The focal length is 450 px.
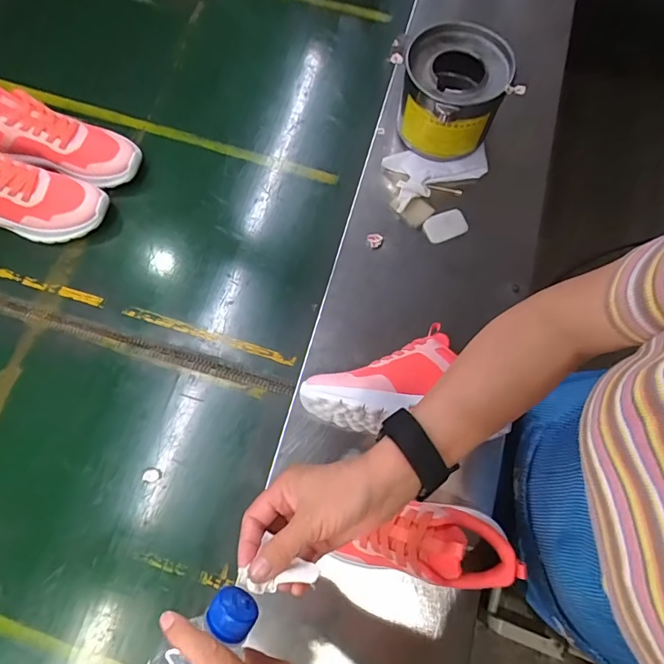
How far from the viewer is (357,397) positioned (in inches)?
18.65

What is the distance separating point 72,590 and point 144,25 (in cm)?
99.7

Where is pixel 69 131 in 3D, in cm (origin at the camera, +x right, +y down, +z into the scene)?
(-37.2, -28.4, 63.7)

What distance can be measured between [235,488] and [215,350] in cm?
18.1

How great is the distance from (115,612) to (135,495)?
0.416 feet

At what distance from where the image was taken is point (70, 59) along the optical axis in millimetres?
976

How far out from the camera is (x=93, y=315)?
2.048 ft

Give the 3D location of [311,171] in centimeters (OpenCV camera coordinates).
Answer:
(-3.2, -25.0, 69.9)

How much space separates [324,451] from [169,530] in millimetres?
210

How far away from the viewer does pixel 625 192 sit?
133.8cm

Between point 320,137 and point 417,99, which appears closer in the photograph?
point 417,99

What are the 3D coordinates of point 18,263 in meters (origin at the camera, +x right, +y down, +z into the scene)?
(-0.451, -0.098, 0.647)

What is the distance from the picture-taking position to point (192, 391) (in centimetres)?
59.6

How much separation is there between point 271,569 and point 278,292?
39.8cm

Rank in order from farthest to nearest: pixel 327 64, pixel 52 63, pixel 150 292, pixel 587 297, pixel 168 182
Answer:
pixel 52 63, pixel 327 64, pixel 168 182, pixel 150 292, pixel 587 297

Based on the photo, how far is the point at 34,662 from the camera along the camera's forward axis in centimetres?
50.2

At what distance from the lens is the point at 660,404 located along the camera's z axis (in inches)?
9.65

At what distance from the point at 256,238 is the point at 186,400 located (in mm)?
258

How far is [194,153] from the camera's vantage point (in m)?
0.722

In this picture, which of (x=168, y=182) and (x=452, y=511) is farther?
(x=168, y=182)

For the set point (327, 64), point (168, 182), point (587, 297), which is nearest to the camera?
point (587, 297)

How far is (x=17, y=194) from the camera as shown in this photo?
60.2 cm

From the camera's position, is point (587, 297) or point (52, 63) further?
point (52, 63)
